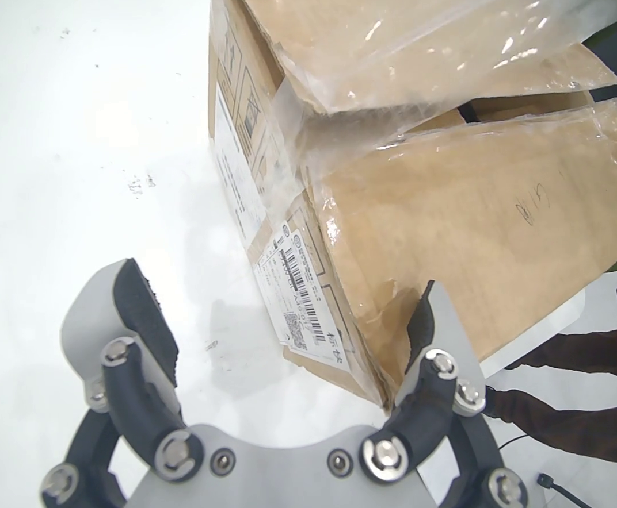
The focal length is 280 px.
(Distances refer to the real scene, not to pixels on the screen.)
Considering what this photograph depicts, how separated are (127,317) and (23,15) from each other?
0.396 m

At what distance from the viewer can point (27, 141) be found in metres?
0.221

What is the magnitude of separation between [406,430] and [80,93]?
368mm

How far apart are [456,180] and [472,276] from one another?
52mm

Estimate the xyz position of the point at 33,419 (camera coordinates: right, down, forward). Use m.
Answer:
(-0.217, 0.131, 0.179)

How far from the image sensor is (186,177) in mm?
267

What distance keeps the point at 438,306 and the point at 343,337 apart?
0.046 meters

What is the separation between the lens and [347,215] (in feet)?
0.430

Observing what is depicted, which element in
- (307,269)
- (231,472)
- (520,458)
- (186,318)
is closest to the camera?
(231,472)

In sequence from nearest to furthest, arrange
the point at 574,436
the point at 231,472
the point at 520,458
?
1. the point at 231,472
2. the point at 574,436
3. the point at 520,458

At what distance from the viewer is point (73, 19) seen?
0.849 feet

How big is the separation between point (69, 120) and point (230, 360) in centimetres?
27.6

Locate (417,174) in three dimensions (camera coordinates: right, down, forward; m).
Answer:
(0.056, -0.040, 0.147)

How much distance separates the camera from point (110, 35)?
0.270m

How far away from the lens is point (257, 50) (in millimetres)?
127

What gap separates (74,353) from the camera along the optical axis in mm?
77

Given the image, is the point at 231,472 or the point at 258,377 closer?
the point at 231,472

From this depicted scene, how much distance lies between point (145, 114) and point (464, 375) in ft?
1.091

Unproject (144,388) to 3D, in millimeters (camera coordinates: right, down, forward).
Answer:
(-46, 37, 70)

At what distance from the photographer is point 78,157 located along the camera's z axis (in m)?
0.235

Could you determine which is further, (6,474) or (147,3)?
(147,3)

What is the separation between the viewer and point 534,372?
124.8cm
